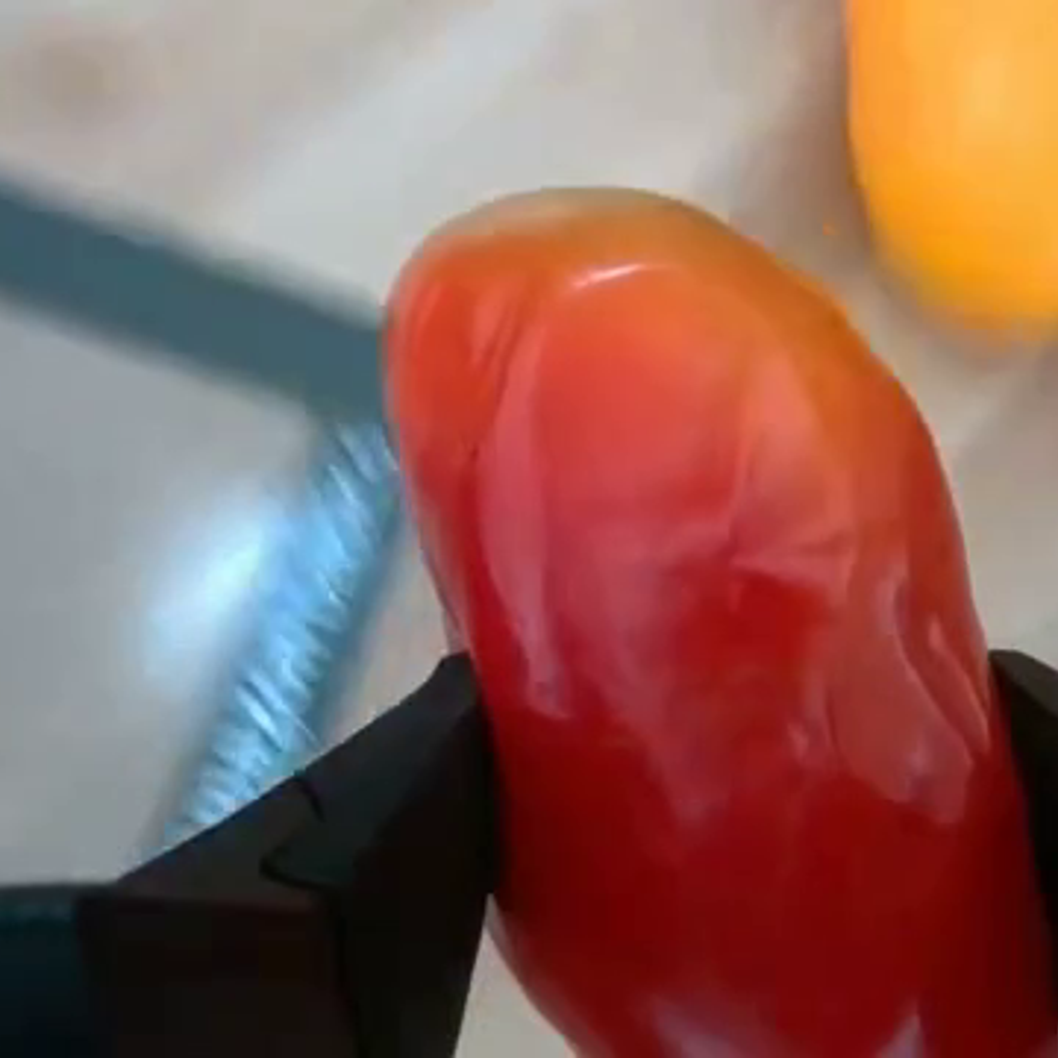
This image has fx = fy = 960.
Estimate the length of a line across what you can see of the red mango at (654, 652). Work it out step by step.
True size: about 4.8 cm
Edge pixels: (483, 687), (967, 589)
Apparent size = sqrt((967 - 483)^2 + (687 - 589)^2) = 494 px
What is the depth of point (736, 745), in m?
0.084
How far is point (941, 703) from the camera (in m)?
0.085
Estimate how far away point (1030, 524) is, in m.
0.217
